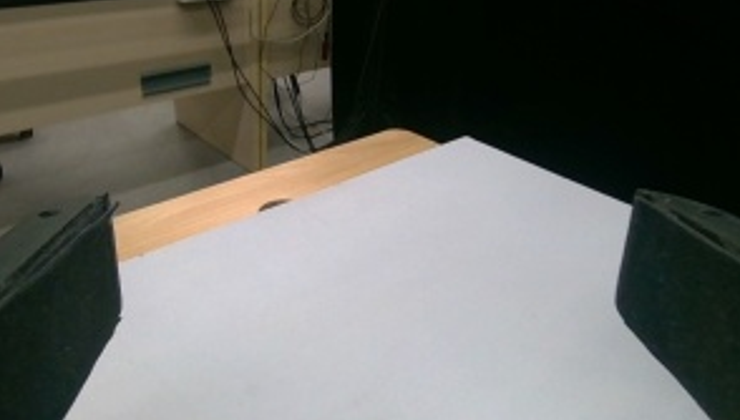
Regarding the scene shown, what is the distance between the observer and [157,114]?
2175 millimetres

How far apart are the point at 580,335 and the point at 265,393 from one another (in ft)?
0.693

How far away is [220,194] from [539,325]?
12.37 inches

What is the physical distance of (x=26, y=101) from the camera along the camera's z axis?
123.3 centimetres

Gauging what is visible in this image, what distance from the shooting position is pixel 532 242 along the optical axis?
47.3cm

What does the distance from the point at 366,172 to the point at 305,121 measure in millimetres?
1334

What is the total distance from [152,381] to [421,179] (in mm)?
327

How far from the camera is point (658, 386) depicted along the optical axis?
0.352m

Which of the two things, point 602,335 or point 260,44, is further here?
point 260,44

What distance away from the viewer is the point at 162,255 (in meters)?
0.406

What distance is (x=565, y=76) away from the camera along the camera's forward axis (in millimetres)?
1360

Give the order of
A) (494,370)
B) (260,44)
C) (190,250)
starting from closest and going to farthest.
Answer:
1. (494,370)
2. (190,250)
3. (260,44)

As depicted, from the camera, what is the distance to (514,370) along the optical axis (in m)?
0.349

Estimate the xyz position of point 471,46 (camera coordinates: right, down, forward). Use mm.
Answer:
(281, -460, 1547)

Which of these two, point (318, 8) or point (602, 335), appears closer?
point (602, 335)

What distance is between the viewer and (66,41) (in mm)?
1231

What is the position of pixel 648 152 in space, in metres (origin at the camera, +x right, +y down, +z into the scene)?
(0.598, -0.128, 1.250)

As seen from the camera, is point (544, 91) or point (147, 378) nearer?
point (147, 378)

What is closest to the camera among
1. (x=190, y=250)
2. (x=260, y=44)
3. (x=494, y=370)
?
(x=494, y=370)

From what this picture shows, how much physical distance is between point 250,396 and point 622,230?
354 millimetres

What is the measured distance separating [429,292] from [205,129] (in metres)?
1.754

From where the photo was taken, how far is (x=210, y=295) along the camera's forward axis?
14.76 inches

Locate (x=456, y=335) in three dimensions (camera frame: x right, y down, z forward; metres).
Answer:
(0.055, 0.082, 0.370)
